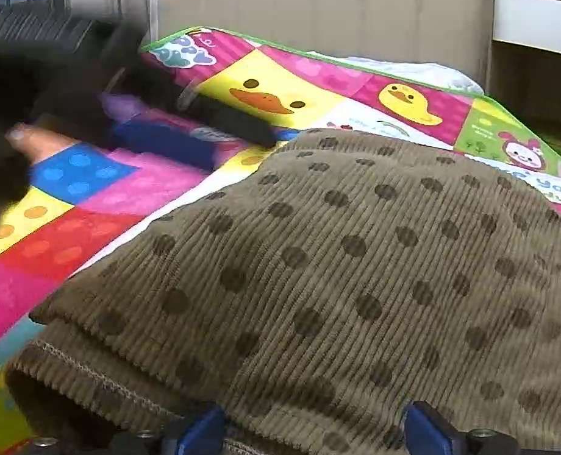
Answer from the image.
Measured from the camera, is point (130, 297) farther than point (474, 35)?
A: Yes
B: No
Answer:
B: No
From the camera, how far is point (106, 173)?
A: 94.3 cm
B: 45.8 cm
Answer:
B: 45.8 cm
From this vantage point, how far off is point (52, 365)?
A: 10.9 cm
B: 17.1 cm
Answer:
A: 10.9 cm
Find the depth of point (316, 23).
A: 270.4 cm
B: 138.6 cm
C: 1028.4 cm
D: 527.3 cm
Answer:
B: 138.6 cm
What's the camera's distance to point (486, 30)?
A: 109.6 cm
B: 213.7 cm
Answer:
A: 109.6 cm
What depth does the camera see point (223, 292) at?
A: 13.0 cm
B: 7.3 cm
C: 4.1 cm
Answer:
A: 13.0 cm
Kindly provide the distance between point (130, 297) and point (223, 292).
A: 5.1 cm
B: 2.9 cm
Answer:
B: 2.9 cm
